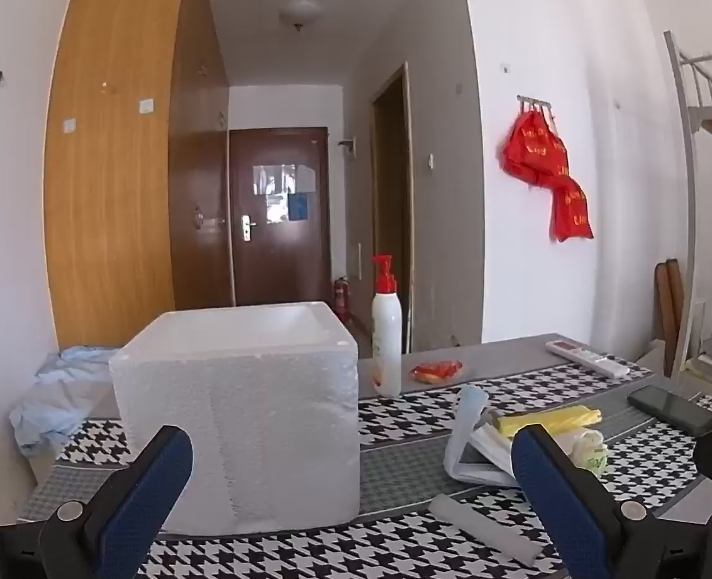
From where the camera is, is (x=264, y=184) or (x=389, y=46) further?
(x=264, y=184)

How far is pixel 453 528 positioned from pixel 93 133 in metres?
1.71

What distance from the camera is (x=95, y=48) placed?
1.14m

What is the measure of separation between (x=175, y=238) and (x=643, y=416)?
1.61 metres

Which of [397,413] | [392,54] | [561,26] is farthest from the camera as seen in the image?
[392,54]

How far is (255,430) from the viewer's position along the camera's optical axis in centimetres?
25.3

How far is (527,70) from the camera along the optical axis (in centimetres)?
149.9

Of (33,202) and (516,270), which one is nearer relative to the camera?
(33,202)

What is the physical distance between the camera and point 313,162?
3.92m

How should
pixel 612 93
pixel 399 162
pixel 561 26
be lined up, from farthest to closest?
pixel 399 162
pixel 612 93
pixel 561 26

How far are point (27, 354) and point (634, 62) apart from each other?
3481mm

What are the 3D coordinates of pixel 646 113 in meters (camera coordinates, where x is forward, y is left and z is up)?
(1.722, -1.799, 1.131)

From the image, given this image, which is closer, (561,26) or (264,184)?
(561,26)

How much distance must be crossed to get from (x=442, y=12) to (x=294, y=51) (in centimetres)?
174.8

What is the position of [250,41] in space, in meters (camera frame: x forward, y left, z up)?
(2.634, 0.850, 2.052)

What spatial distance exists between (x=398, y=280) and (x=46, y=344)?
2.46m

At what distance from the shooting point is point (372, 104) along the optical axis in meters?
2.91

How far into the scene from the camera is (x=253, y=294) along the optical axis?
12.990 ft

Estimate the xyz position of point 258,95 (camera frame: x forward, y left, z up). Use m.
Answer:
(3.672, 1.026, 2.073)

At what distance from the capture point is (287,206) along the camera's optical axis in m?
3.92

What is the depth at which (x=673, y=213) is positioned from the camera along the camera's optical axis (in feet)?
6.16

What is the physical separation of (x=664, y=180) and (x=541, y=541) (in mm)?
2581

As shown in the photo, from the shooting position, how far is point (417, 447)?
0.41 m
